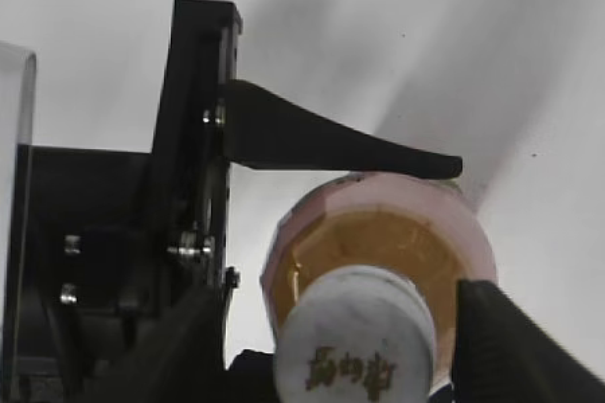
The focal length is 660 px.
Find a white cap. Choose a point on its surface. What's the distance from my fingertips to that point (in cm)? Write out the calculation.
Where the fingertips would meet: pixel (339, 334), depth ≈ 12.1 cm
White cap: pixel (356, 341), depth ≈ 11.6 cm
Ahead = object depth - fingertip depth = 11.6 - 12.1 = -0.5 cm
Right of the fingertips ≈ 0.3 cm
Down from the fingertips ≈ 0.0 cm
Total distance = √(ahead² + right² + down²) = √((-0.5)² + 0.3² + 0.0²) = 0.6 cm
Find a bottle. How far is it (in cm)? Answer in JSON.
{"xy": [371, 254], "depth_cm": 15.4}
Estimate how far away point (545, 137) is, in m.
0.317
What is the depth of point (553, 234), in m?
0.323
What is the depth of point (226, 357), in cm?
35.9
